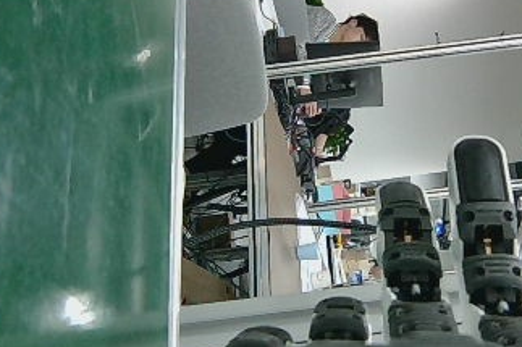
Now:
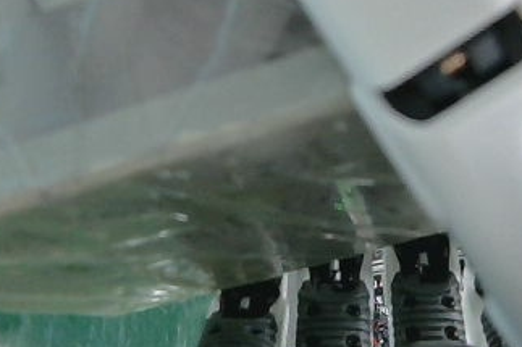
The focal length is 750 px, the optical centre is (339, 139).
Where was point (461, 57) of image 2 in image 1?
moved
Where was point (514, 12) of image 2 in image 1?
moved
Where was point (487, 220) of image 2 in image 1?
moved
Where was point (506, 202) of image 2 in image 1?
moved
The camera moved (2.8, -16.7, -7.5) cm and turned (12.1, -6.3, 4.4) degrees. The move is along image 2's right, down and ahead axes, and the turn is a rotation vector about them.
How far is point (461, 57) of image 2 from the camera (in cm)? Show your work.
In image 1: it moved, so can't triangulate
Depth: about 7.2 cm
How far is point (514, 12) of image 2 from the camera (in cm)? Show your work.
In image 1: it moved, so can't triangulate
Depth: about 7.2 cm
